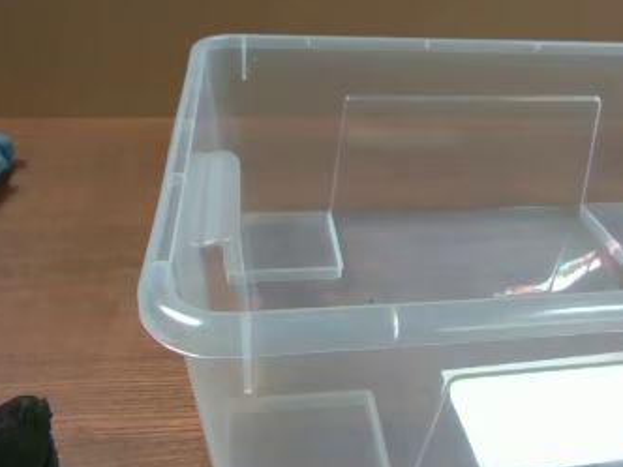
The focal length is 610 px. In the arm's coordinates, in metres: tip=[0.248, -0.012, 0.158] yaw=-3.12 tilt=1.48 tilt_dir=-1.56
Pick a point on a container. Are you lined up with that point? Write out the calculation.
Container: pixel (464, 263)
Going straight down, the gripper lands: below the picture
Error right in the picture ≈ 0.089 m
Error up in the picture ≈ 0.276 m
Picture right, in the arm's axes = (cos(yaw), sin(yaw)) = (cos(-3.12), sin(-3.12)) = (-1.000, -0.022)
Picture up, in the arm's axes = (-sin(yaw), cos(yaw)) = (0.022, -1.000)
Move = error right × picture right + error up × picture up = 0.089 × (-1.000, -0.022) + 0.276 × (0.022, -1.000) = (-0.083, -0.278) m
Goal = tip + move = (0.248, -0.012) + (-0.083, -0.278) = (0.165, -0.290) m
Length of the move = √((-0.083)² + (-0.278)²) = 0.290 m
Lined up (within 0.02 m)? 0.290 ≥ 0.02, so no
